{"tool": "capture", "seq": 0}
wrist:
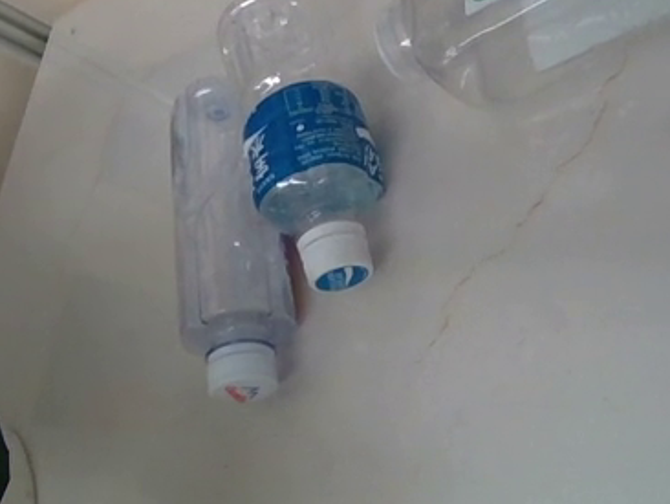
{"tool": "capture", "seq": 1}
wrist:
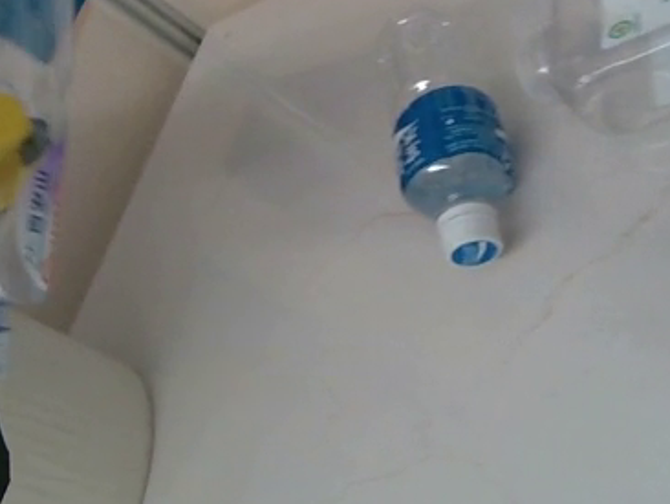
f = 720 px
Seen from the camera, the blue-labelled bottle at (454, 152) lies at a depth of 14 inches.
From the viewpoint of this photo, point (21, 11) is 11 inches away.
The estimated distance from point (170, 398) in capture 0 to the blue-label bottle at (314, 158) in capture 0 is 7 inches.
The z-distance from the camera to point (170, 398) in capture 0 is 16 inches.
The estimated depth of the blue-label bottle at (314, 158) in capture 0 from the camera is 12 inches.
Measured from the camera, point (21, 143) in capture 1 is 10 inches away.
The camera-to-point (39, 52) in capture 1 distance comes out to 11 inches.
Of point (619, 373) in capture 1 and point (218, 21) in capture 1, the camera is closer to point (619, 373) in capture 1.
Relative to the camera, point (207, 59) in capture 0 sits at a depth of 20 inches.
